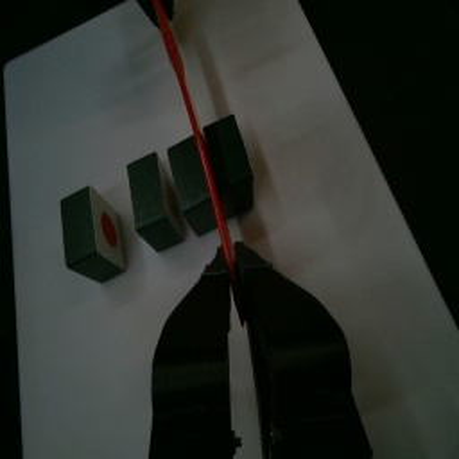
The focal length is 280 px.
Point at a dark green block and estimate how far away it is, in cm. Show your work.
Location: (94, 253)
Edge pixels: (64, 238), (121, 230)
Span in the image = √((121 - 64)² + (238 - 230)²) = 58 px
Actual span ≈ 3.6 cm
Depth = focal length · actual span / span in the image = 280 · 3.6 / 58 = 17.4 cm
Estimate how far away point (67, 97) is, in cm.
22.5
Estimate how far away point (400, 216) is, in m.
0.178
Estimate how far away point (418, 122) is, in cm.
19.2
